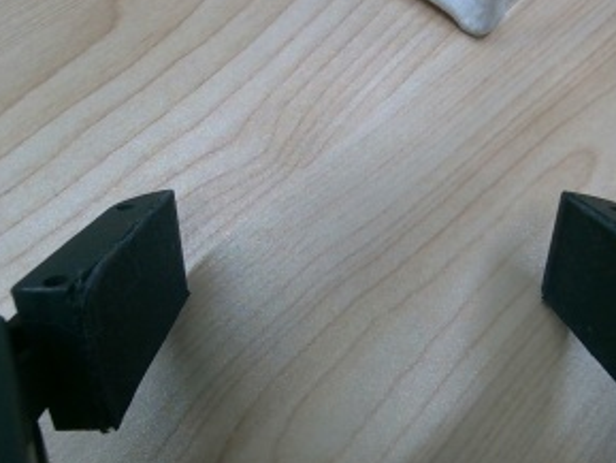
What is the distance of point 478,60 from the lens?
0.420 feet

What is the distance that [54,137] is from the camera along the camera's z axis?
0.123 metres

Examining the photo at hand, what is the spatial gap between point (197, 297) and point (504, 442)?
0.071 metres

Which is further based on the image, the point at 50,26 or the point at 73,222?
the point at 50,26

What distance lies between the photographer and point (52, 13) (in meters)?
0.140

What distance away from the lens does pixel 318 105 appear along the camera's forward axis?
4.87 inches

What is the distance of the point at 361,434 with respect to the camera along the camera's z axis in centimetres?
9.1

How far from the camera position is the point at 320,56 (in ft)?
0.428

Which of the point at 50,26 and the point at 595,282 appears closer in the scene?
the point at 595,282

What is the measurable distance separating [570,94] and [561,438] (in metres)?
0.088

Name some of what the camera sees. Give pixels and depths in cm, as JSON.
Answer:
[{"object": "bag", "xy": [465, 9], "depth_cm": 13.0}]

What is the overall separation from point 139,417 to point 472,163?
95mm

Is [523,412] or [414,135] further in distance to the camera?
[414,135]

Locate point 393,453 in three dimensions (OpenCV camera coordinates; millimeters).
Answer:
(17, 44, 89)

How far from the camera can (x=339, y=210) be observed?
111 millimetres

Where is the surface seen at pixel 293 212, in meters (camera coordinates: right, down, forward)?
(-0.003, -0.005, 0.111)

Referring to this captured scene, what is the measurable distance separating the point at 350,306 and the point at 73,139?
0.083 metres

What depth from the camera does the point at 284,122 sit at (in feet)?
0.400
